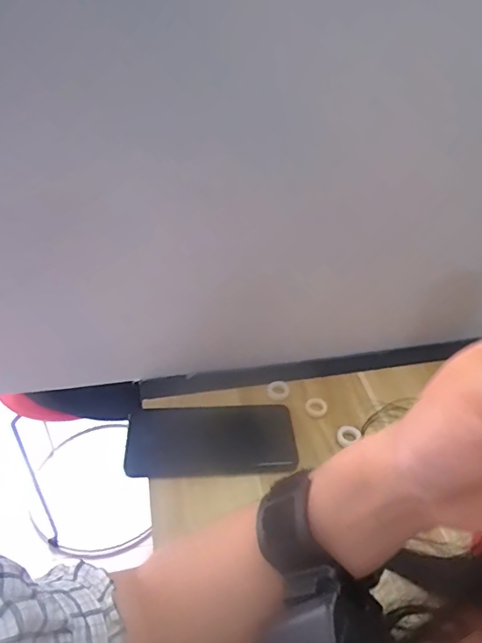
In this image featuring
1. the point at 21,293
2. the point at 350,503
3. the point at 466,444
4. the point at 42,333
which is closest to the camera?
the point at 466,444

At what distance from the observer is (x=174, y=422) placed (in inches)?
19.42

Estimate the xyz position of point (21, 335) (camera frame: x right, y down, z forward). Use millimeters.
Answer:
(-221, 14, 496)

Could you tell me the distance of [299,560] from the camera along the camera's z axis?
0.238 meters

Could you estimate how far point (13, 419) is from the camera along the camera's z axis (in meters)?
0.908

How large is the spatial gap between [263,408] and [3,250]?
28.2 cm

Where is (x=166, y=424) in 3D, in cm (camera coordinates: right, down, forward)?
(-7.4, 10.2, 49.1)

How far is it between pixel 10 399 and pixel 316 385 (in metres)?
0.592

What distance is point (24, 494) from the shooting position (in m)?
0.973

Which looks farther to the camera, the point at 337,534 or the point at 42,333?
the point at 42,333

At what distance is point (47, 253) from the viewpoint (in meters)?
0.389

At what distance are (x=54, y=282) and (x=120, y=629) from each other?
0.278m

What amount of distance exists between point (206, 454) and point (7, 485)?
2.210ft

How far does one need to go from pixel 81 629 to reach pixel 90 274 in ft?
0.885

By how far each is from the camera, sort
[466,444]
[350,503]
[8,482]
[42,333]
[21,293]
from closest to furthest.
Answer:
[466,444], [350,503], [21,293], [42,333], [8,482]

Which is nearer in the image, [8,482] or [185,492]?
[185,492]

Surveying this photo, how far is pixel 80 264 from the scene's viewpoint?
0.413 metres

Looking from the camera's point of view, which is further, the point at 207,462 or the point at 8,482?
the point at 8,482

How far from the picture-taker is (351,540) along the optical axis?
8.91 inches

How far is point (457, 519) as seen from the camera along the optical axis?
0.195 m

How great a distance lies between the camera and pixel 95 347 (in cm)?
53.9

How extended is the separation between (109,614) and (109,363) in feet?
1.058

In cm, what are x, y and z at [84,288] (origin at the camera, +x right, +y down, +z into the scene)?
(-14.3, -3.0, 45.2)
